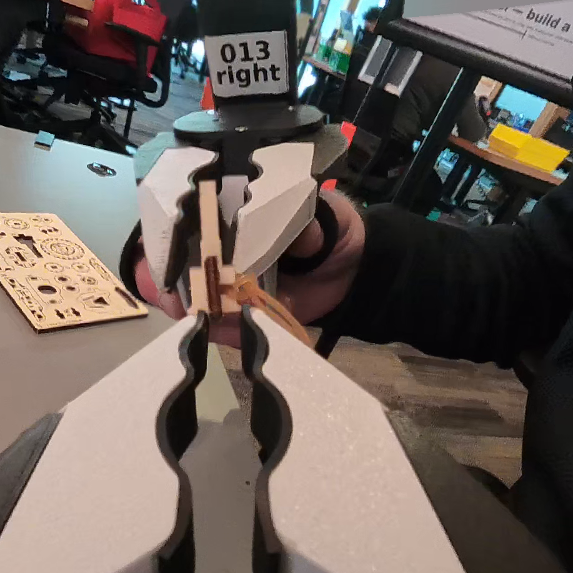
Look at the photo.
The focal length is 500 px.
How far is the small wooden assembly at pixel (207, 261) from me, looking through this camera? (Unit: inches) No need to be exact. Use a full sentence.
From where the picture was taken, the small wooden assembly at pixel (207, 261) is about 6 inches away.
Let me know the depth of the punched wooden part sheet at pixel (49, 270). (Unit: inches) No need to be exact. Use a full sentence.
Along the camera's viewing axis, the punched wooden part sheet at pixel (49, 270) is 15 inches out.
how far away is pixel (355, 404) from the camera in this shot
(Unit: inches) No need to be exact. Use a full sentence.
Relative to the camera, pixel (355, 404) sits at a depth of 4 inches.
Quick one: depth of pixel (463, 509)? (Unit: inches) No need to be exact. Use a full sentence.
Measured from the camera, pixel (463, 509) is 3 inches away.
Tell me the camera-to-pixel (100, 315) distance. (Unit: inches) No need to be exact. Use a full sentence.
Pixel (100, 315) lies at roughly 14 inches from the camera.
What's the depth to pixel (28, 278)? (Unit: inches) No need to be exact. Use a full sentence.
The estimated depth of pixel (28, 278) from the camera is 14 inches.
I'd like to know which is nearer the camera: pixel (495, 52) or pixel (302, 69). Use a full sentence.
When pixel (495, 52) and pixel (302, 69) are compared by distance to the camera, the closer is pixel (495, 52).
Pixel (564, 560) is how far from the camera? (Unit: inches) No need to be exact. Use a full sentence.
In camera coordinates, pixel (564, 560) has a depth of 9 inches.
